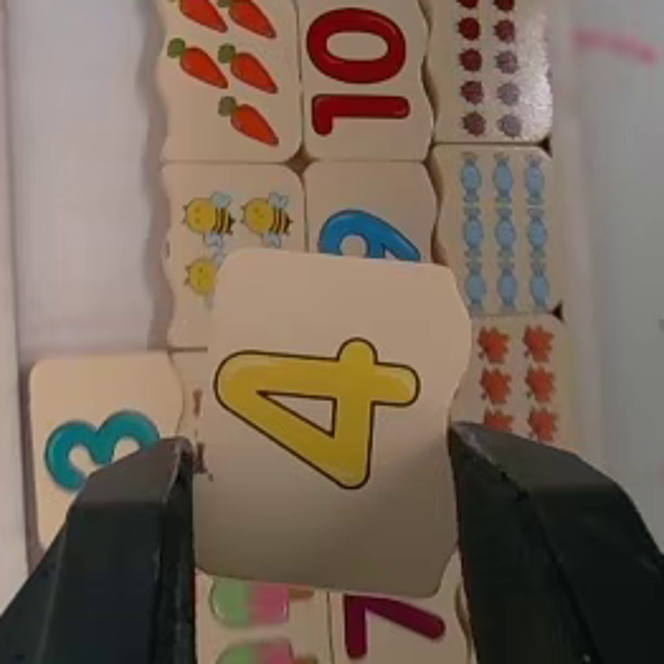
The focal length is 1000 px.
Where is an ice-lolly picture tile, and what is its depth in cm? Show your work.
Location: (224, 69)
Opposite edges: (157, 72), (297, 68)
Size in pixels = √((297 - 157)² + (72 - 68)²) = 140 px
Actual size ≈ 2.8 cm
Distance from the camera = focal length · actual size / size in pixels = 1000 · 2.8 / 140 = 20.0 cm
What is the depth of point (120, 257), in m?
0.189
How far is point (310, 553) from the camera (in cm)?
9.8
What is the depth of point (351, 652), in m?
0.195
